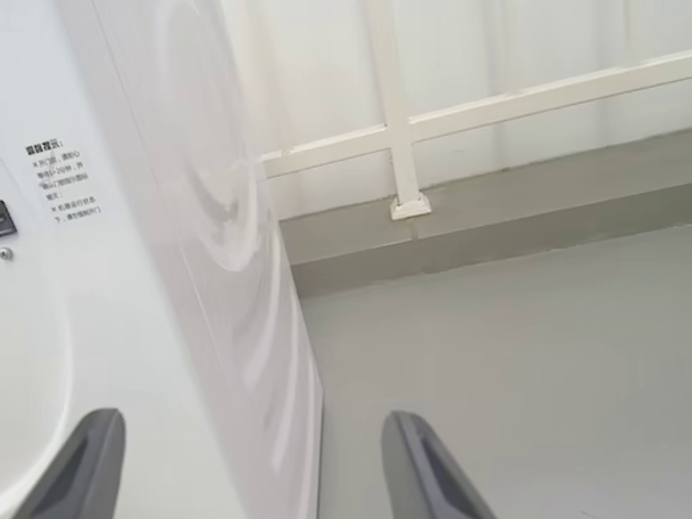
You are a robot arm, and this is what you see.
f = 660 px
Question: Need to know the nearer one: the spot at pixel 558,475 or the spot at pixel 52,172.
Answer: The spot at pixel 52,172

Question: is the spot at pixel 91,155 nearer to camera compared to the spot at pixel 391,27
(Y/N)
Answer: Y

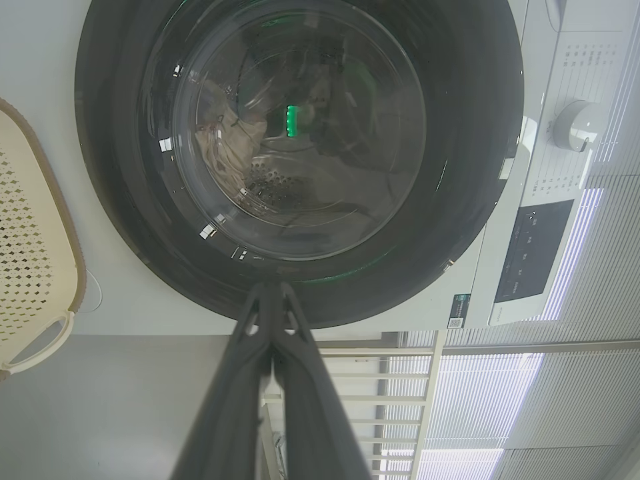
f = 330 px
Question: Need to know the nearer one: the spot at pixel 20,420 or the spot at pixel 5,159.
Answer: The spot at pixel 5,159

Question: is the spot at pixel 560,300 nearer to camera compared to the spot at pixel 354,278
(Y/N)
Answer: N

